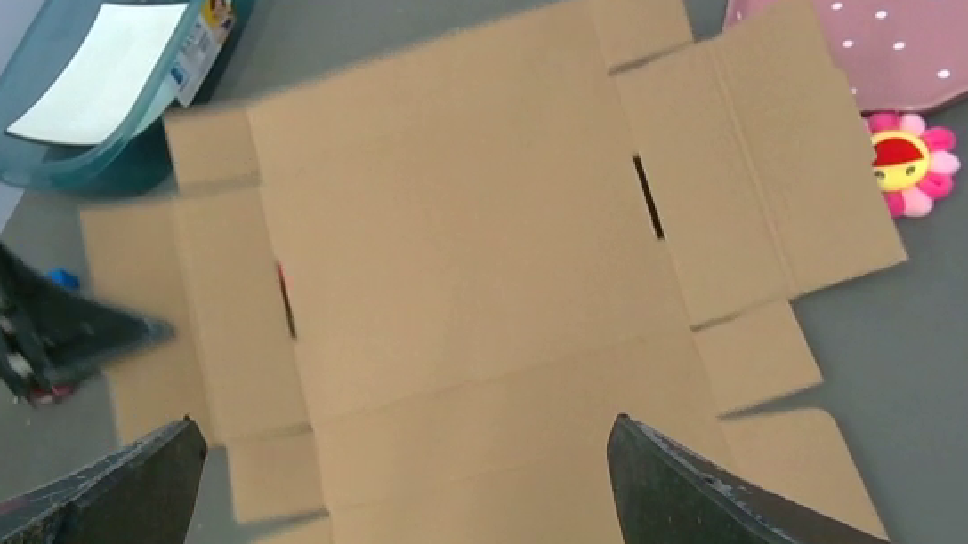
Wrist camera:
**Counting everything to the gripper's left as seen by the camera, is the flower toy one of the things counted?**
No

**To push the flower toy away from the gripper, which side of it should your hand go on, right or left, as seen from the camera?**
Left

